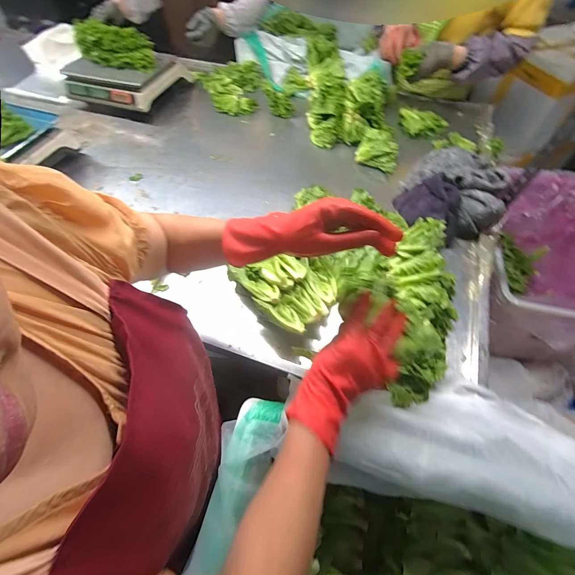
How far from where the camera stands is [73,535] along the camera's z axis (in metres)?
0.17

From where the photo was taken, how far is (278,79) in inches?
44.61

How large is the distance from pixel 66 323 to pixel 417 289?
0.52 m

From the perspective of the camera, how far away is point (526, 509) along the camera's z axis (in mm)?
353

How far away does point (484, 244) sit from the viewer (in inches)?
26.37

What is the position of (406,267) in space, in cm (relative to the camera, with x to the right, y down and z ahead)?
(23.2, -4.0, 58.0)

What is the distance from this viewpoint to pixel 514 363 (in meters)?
0.97

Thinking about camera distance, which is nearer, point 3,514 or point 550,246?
point 3,514

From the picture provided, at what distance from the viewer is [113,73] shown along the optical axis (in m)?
1.02

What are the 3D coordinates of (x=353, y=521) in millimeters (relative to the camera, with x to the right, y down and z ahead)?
(104, 371, 470)

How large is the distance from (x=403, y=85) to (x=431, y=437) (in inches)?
44.68

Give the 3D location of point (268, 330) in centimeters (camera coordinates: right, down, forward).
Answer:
(-3.7, 8.3, 58.1)

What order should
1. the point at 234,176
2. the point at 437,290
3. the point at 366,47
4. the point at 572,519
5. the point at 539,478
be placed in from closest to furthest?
the point at 572,519, the point at 539,478, the point at 437,290, the point at 234,176, the point at 366,47

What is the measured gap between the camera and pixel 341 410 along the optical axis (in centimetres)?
34.8

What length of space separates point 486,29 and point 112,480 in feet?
4.16

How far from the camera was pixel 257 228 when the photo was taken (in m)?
0.36

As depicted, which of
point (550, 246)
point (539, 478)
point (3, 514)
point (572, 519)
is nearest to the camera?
point (3, 514)

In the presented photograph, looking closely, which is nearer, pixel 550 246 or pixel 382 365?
pixel 382 365

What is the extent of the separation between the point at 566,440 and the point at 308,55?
1.29 meters

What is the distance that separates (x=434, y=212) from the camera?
2.110 feet

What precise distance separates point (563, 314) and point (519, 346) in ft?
0.85

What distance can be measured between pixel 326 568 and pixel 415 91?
1322mm

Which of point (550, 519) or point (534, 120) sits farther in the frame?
point (534, 120)
